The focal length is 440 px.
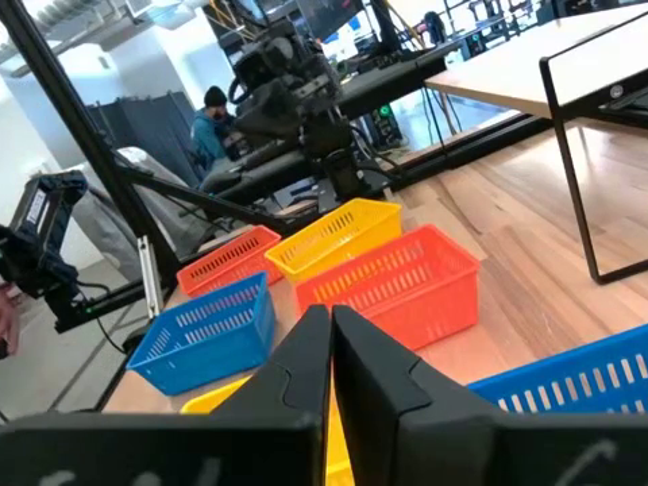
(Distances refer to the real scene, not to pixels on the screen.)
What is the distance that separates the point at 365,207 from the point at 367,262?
0.147 m

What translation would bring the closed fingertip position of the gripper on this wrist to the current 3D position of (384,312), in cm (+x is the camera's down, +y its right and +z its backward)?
(3.5, 4.4, -23.9)

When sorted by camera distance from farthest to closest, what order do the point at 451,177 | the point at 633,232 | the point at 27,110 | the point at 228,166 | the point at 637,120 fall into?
the point at 27,110
the point at 228,166
the point at 451,177
the point at 637,120
the point at 633,232

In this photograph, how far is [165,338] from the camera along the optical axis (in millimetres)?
518

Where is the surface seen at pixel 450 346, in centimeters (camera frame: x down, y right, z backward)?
(8.4, 10.2, -36.5)

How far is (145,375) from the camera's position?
0.442 m

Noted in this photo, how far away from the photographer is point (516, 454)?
3.7cm

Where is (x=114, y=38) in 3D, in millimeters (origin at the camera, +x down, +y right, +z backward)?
(-2082, -2138, -4299)

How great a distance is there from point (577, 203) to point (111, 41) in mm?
5034

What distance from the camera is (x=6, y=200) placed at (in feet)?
14.140

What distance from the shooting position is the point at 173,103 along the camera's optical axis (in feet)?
14.964

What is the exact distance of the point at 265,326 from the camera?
0.459 meters

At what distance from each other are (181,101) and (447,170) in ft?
14.613

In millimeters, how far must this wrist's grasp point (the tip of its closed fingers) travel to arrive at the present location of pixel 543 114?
296

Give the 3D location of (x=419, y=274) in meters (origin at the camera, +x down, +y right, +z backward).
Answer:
(0.032, 0.095, -0.452)

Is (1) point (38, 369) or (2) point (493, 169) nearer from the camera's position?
(2) point (493, 169)

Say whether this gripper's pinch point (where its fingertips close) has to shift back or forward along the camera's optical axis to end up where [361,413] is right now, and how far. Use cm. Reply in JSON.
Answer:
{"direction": "back", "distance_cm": 3.1}

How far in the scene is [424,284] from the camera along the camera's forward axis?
1.480ft

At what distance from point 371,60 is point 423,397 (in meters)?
1.469

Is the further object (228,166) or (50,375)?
(50,375)

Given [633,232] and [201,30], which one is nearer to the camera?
[633,232]

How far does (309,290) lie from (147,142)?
444.4 centimetres

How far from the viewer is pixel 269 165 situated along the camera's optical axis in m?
1.128

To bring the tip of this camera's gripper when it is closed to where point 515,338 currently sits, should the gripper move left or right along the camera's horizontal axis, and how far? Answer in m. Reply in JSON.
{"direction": "right", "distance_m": 0.143}

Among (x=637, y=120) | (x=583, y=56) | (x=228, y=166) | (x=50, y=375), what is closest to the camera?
(x=583, y=56)

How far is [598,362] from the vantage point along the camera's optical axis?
235 mm

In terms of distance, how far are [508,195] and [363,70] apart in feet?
3.229
